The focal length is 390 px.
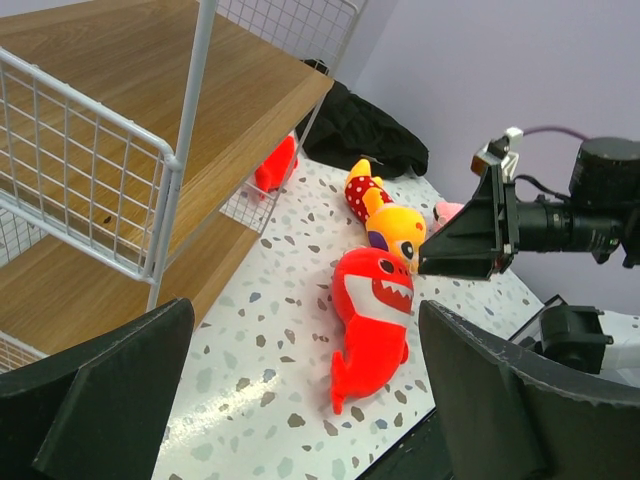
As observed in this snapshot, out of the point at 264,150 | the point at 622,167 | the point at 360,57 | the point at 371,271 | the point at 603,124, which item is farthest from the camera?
the point at 360,57

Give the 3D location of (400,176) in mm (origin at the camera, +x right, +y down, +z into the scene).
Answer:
(164, -148, 867)

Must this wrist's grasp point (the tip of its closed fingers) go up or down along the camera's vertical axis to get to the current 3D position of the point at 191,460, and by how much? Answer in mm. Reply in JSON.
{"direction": "down", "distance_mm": 172}

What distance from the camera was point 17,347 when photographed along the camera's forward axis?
30.5cm

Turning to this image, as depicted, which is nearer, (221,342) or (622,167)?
(622,167)

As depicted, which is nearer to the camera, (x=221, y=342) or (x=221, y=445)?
(x=221, y=445)

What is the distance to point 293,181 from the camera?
0.689 meters

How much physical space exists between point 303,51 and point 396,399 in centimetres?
76.7

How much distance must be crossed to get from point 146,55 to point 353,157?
543 mm

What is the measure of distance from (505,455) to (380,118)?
2.903ft

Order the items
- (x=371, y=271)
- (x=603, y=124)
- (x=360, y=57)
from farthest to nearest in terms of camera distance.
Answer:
(x=360, y=57) → (x=603, y=124) → (x=371, y=271)

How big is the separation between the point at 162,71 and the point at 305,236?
0.357 metres

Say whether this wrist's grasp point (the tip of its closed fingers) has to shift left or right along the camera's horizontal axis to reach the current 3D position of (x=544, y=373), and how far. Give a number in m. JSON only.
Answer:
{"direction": "right", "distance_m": 0.052}

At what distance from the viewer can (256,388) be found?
0.419 metres

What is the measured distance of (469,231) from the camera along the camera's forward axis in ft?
1.331

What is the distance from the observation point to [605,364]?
48.3 cm

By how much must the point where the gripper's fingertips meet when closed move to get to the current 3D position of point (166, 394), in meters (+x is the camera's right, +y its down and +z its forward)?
(-0.043, 0.024, -0.026)

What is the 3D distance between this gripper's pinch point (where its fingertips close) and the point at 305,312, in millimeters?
372

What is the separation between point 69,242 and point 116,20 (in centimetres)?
21.1

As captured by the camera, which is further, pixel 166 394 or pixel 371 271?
pixel 371 271

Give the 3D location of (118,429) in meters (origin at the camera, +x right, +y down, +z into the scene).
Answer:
(-0.051, 0.045, 0.094)

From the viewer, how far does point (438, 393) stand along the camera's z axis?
12.3 cm

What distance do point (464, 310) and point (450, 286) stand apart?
49 mm

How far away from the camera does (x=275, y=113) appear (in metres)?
0.305

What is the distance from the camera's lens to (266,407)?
0.410 meters

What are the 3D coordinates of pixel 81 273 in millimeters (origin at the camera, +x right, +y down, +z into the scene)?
(-257, 32, 405)

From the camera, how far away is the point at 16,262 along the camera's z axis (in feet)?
1.259
